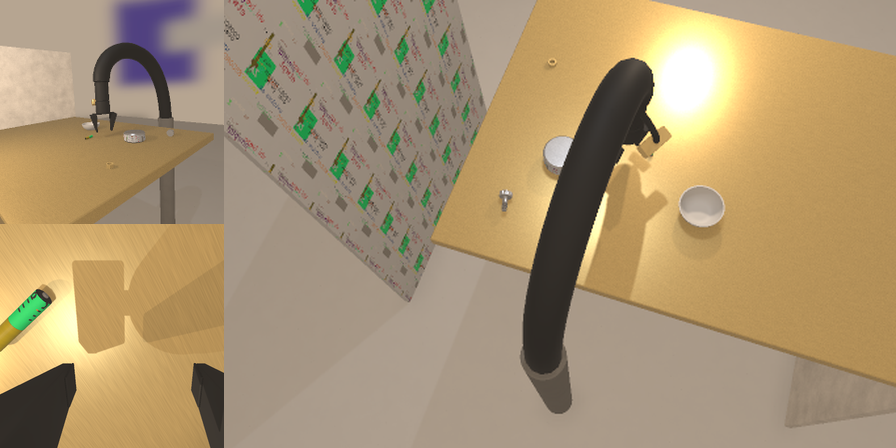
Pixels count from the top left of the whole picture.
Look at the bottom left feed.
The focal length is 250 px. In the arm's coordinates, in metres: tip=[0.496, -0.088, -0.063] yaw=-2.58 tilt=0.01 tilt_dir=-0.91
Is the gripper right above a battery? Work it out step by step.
Battery: at (18, 320)
Spot straight below the gripper: (133, 353)
Offset right in the picture ≈ -0.062 m
Offset up in the picture ≈ 0.024 m
Picture right, in the arm's axes = (cos(yaw), sin(yaw)) = (cos(-2.58), sin(-2.58)) = (-0.846, -0.533)
Picture up, in the arm's axes = (-sin(yaw), cos(yaw)) = (0.533, -0.846)
Move = offset right × picture right + offset up × picture up = -0.062 × (-0.846, -0.533) + 0.024 × (0.533, -0.846) = (0.065, 0.013) m
Target = tip + move = (0.496, -0.088) + (0.065, 0.013) = (0.561, -0.075) m
Distance to move = √(0.065² + 0.013²) = 0.066 m
Lined up (within 0.02 m)? 0.066 ≥ 0.02, so no
